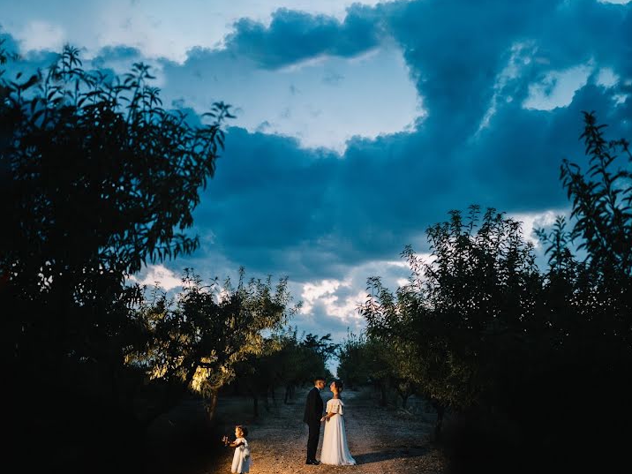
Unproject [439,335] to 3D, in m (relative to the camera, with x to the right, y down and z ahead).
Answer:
(4.32, 3.47, 15.68)

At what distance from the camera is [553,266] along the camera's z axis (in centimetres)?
1034

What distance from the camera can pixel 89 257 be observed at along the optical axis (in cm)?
905

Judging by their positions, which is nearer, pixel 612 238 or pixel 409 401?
pixel 612 238

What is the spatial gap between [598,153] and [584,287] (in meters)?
2.52

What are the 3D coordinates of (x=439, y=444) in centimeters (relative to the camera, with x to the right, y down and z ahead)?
(571, 962, 2062)

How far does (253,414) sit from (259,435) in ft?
43.3

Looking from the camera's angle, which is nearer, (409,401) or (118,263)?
(118,263)

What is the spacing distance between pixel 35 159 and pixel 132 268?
9.20ft

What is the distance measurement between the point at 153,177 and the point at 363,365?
173 feet

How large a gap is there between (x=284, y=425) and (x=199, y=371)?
43.5ft

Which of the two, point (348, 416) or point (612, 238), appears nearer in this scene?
point (612, 238)

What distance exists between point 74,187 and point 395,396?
56.0 metres

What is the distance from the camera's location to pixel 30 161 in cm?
896

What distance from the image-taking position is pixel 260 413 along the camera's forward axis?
40515 mm

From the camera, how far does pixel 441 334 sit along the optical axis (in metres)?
15.5

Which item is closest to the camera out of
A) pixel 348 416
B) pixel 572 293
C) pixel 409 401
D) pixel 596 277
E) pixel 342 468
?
pixel 596 277

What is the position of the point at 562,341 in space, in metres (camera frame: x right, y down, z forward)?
(4.13, 1.75, 7.44)

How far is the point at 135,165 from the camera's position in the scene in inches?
381

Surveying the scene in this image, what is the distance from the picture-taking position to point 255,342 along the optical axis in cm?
2428

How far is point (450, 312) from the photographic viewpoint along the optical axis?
15457 mm

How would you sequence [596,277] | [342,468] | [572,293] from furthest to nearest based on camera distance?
[342,468], [572,293], [596,277]

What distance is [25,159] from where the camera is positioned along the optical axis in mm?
9077
